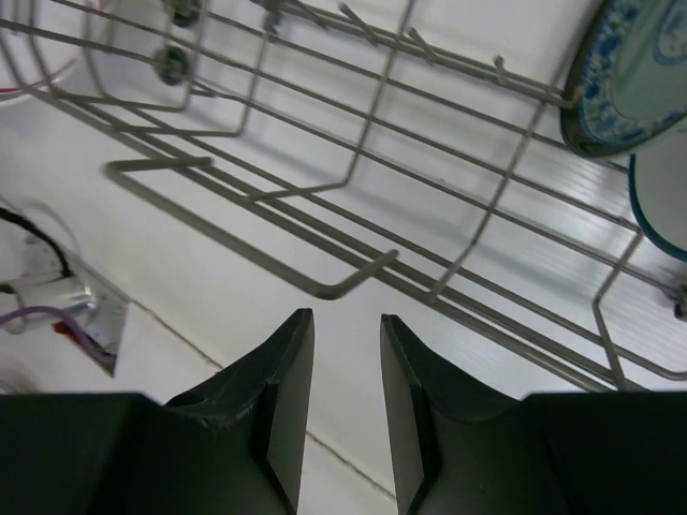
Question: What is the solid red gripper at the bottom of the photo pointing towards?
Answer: The gripper is black, not red, and it points towards the wire rack.

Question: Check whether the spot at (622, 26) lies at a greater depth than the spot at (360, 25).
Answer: no

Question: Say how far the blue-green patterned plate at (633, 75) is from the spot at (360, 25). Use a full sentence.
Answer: The distance of the blue-green patterned plate at (633, 75) from the spot at (360, 25) is about 19.9 centimeters.

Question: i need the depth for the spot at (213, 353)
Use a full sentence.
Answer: In this image, the depth of the spot at (213, 353) is roughly 47.7 centimeters.

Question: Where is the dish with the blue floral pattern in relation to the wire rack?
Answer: The dish with the blue floral pattern is resting in the wire rack.

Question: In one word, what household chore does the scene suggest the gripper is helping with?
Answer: Dishes

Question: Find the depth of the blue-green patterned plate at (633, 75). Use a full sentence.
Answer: In camera coordinates, the blue-green patterned plate at (633, 75) has a depth of 21.2 centimeters.

